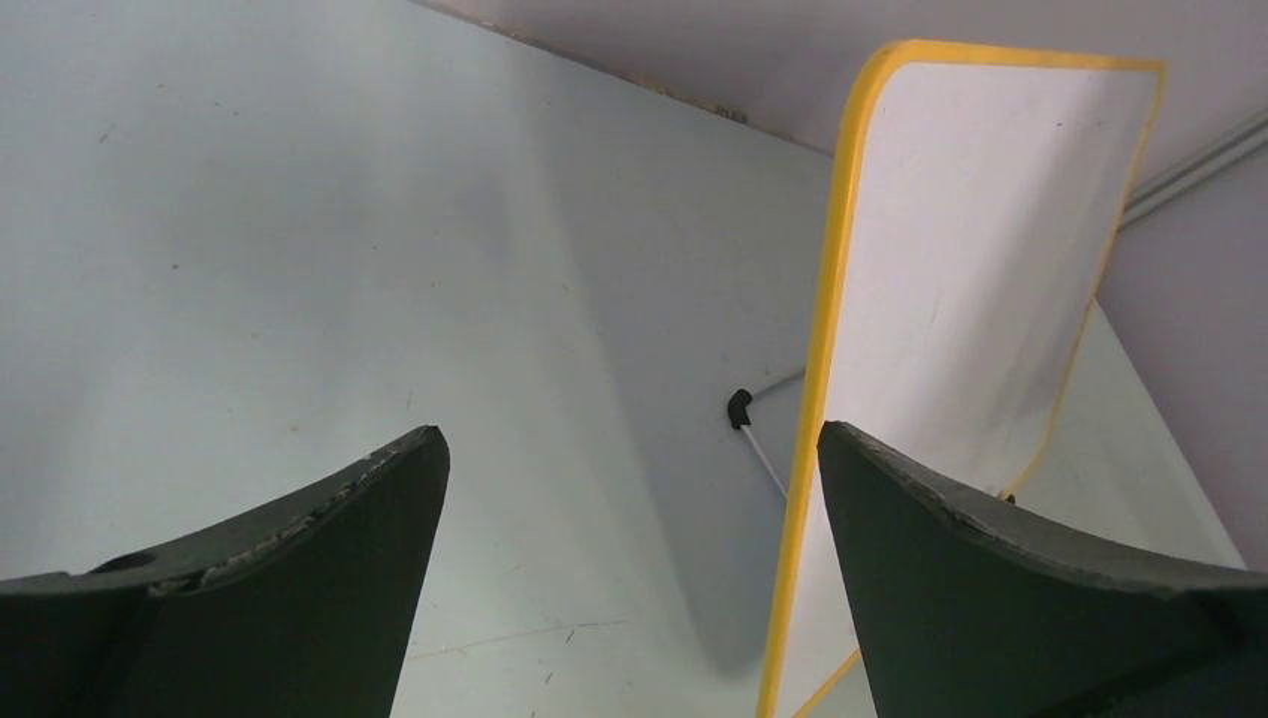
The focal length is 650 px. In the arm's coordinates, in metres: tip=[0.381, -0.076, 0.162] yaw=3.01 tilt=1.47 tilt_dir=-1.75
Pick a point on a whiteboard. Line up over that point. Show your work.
Whiteboard: pixel (992, 133)
Going straight down, the gripper lands at: (457, 593)
Gap right in the picture ≈ 0.121 m
Gap up in the picture ≈ 0.131 m
Picture right, in the arm's axes = (cos(yaw), sin(yaw)) = (cos(3.01), sin(3.01)) = (-0.991, 0.131)
Picture up, in the arm's axes = (-sin(yaw), cos(yaw)) = (-0.131, -0.991)
Move = gap right * picture right + gap up * picture up = 0.121 * (-0.991, 0.131) + 0.131 * (-0.131, -0.991) = (-0.137, -0.114) m
Target = tip + move = (0.381, -0.076) + (-0.137, -0.114) = (0.244, -0.190) m
Length of the move = sqrt((-0.137)^2 + (-0.114)^2) = 0.178 m
Lined up before the move (within 0.02 m)? 0.178 >= 0.02, so no
